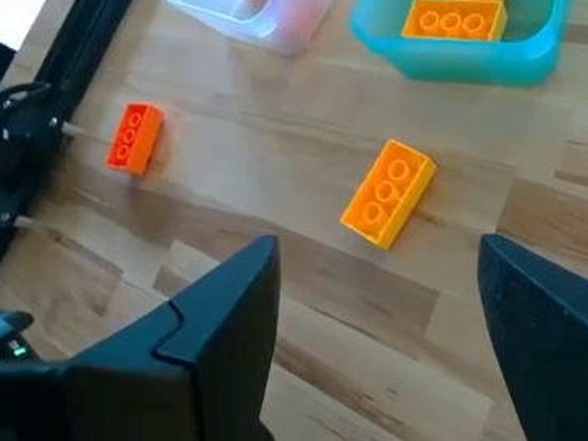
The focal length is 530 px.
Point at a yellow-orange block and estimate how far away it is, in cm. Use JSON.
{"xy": [389, 192], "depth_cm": 34.7}
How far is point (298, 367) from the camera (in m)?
0.350
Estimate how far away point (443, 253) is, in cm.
33.0
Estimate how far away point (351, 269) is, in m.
0.356
